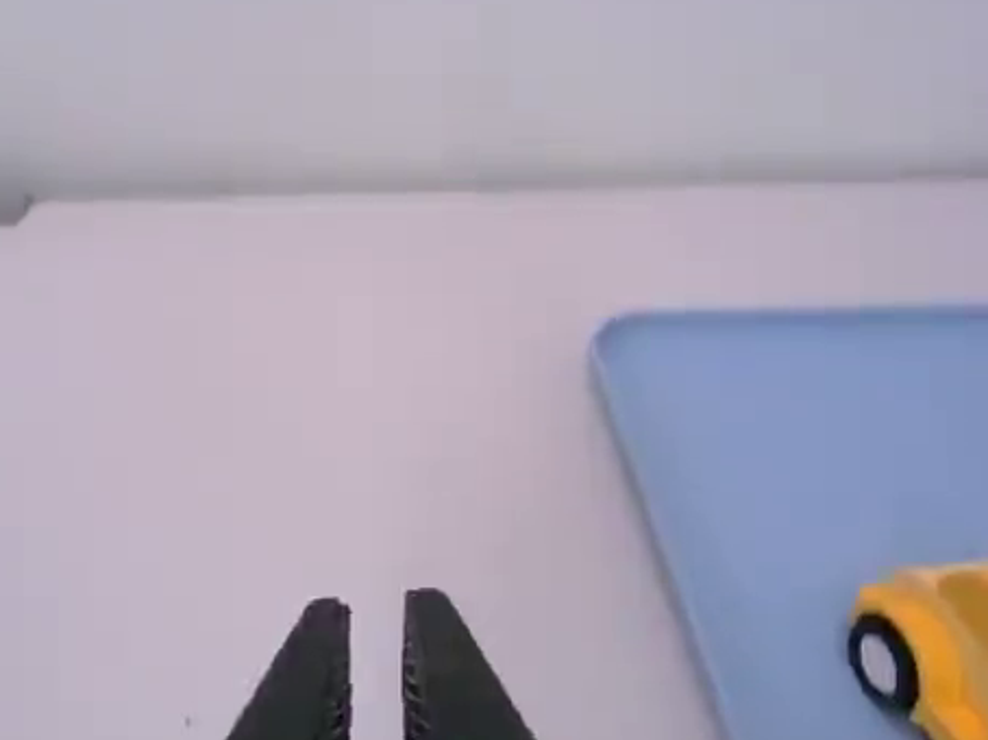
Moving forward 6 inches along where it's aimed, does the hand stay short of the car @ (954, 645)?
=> no
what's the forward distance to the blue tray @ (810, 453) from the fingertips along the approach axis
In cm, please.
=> 22.8 centimetres more.
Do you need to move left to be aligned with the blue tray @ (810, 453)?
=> no
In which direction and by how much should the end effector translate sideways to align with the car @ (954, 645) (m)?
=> Estimate: 0.164 metres right.
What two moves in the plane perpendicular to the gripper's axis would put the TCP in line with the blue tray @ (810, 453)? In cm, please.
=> Move the gripper 18.1 centimetres right and 13.0 centimetres down.
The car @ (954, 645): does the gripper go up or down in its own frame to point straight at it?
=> For pointing at the car @ (954, 645), the required vertical shift in the end effector's frame is down.
